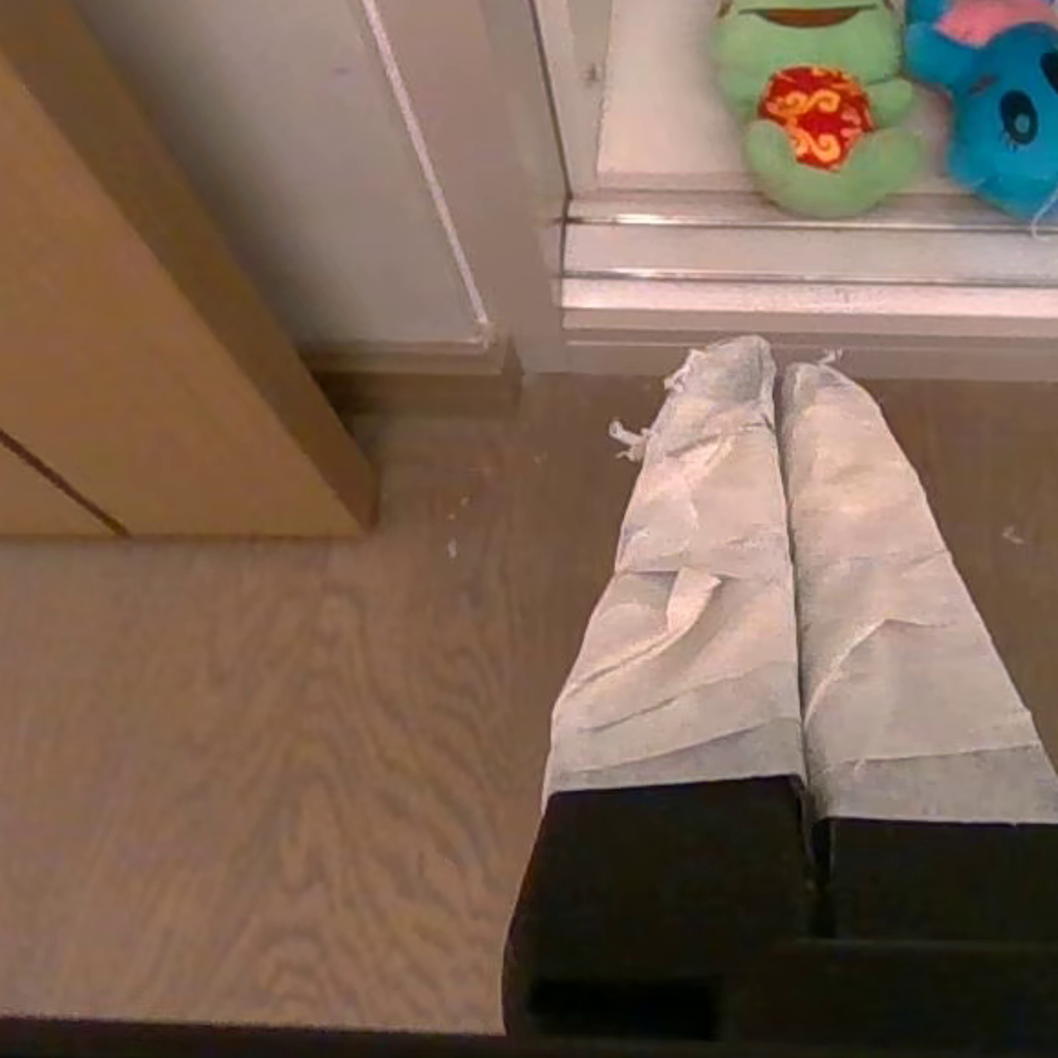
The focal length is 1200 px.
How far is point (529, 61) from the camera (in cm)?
64.3
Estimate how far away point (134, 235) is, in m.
0.45
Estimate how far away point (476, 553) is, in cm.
77.3
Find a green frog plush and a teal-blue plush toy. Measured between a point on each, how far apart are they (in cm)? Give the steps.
Green frog plush: pixel (808, 28), depth ≈ 73.6 cm
Teal-blue plush toy: pixel (1044, 129), depth ≈ 69.0 cm
Offset across the image ≈ 15.1 cm
Depth offset = 73.6 - 69.0 = 4.6 cm
Distance = √(offset across the image² + depth offset²) = √(15.1² + 4.6²) = 15.8 cm
